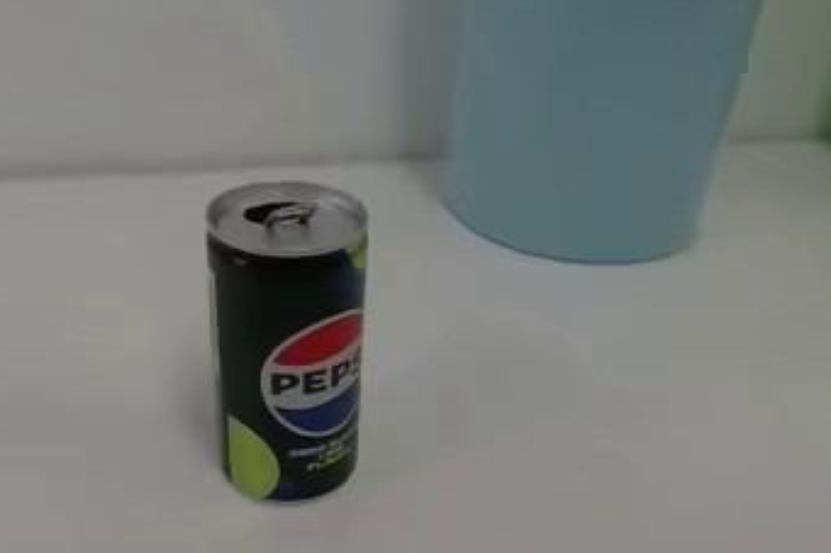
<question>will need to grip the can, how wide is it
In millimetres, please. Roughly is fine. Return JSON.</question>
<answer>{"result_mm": 50}</answer>
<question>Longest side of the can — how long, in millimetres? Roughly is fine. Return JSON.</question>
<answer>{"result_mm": 111}</answer>
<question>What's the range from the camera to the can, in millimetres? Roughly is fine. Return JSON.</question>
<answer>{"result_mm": 294}</answer>
